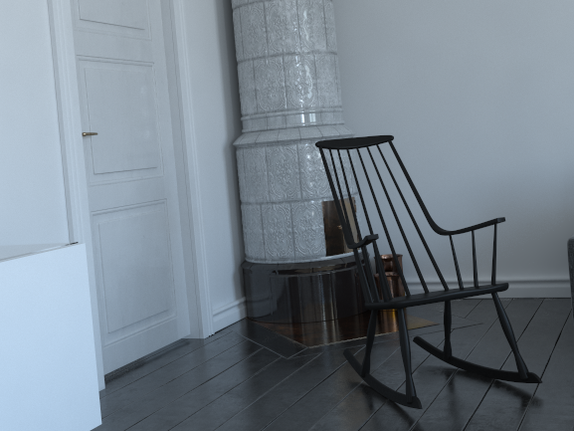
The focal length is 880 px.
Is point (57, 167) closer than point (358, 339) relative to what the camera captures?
Yes

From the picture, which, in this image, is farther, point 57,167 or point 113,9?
point 113,9

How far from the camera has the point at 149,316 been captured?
173 inches

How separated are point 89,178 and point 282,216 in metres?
1.30

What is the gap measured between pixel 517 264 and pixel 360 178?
1.06 metres

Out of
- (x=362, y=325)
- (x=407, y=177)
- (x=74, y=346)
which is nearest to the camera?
(x=74, y=346)

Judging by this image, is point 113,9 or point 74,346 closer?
point 74,346

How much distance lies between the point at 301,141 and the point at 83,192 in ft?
4.87

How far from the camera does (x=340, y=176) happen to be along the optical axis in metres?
4.99

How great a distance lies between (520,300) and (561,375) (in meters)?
1.58

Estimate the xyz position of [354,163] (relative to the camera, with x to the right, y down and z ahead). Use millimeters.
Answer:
(395, -304, 5124)

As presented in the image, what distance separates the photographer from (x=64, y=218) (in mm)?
3718

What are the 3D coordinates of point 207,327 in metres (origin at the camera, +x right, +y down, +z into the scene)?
(-0.43, 0.61, 4.78)

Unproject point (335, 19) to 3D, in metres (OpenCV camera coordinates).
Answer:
(0.30, -1.22, 5.38)

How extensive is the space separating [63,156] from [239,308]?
1.80m

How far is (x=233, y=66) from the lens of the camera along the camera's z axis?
5.29 meters

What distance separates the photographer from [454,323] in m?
4.59

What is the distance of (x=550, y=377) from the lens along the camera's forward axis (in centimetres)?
350

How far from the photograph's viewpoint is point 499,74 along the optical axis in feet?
16.5

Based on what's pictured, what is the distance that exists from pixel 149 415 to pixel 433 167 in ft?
8.28

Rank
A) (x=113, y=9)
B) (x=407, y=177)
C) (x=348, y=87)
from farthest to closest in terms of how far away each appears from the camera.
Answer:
(x=348, y=87)
(x=113, y=9)
(x=407, y=177)

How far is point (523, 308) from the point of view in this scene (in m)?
4.85

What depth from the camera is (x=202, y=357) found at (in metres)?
4.31
